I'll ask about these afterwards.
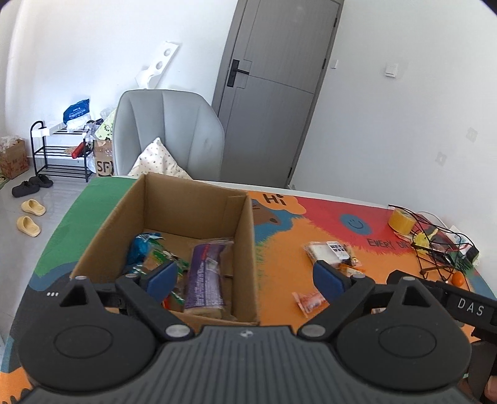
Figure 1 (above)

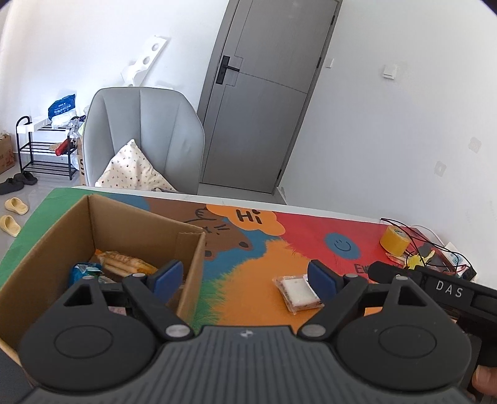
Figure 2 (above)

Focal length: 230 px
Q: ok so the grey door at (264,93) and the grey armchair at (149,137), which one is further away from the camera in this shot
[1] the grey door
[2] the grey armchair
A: 1
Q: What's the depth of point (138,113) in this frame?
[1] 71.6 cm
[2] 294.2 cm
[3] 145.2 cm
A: 1
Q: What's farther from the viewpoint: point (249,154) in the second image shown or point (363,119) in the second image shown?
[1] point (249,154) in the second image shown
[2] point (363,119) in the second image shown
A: 1
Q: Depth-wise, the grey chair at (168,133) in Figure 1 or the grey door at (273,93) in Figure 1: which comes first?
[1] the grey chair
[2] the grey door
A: 1
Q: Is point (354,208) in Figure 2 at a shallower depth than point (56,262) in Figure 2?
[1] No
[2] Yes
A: 1
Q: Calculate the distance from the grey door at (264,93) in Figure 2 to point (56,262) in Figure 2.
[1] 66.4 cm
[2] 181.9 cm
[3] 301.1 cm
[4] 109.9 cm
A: 2
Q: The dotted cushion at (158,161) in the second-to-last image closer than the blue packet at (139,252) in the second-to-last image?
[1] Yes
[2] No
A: 2
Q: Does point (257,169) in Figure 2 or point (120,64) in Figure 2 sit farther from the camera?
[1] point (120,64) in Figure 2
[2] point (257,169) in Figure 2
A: 2
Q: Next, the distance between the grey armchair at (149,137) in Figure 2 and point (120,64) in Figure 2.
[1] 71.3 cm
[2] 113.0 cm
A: 2
